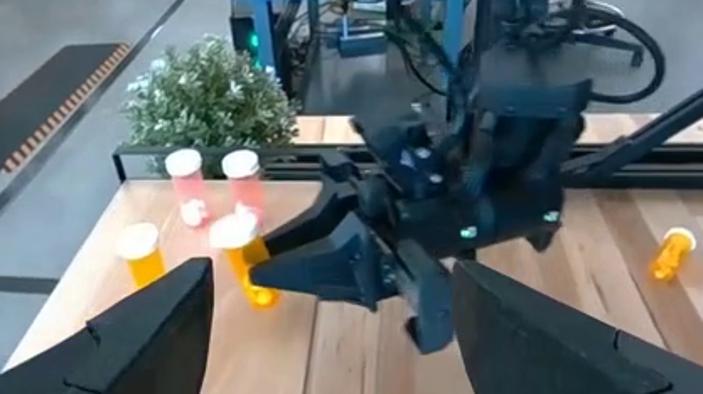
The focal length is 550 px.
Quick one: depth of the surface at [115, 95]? 279 centimeters
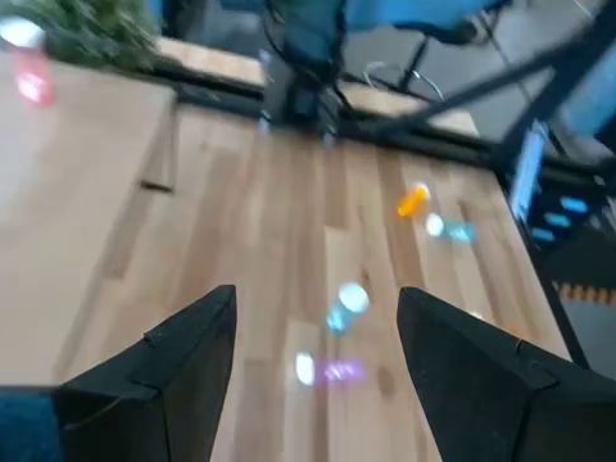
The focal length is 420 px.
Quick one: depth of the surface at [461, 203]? 66 centimeters
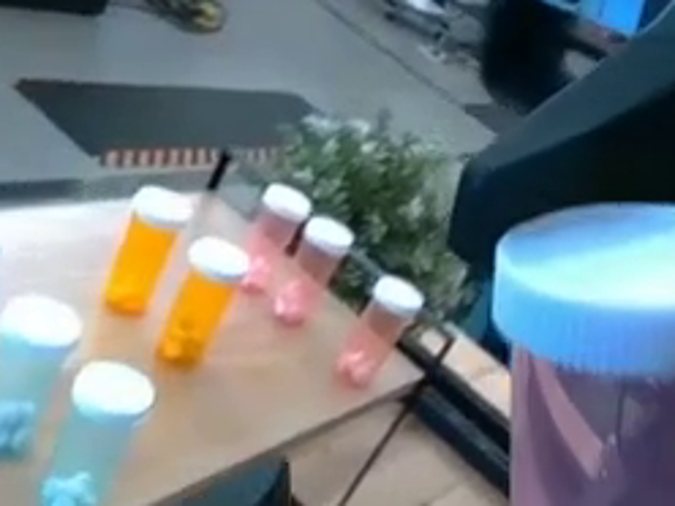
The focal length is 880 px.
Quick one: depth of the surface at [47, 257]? 47 centimeters
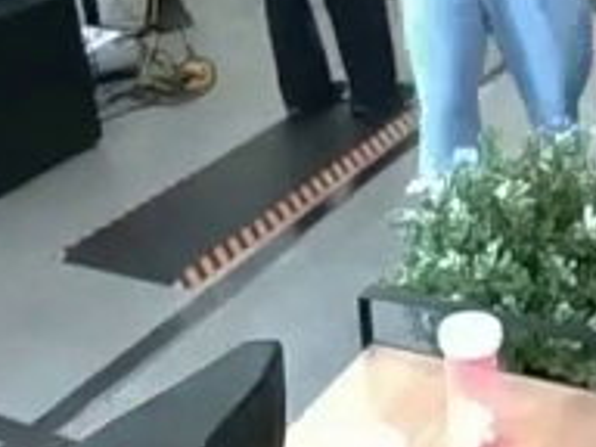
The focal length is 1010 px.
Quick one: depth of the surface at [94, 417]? 222 centimeters
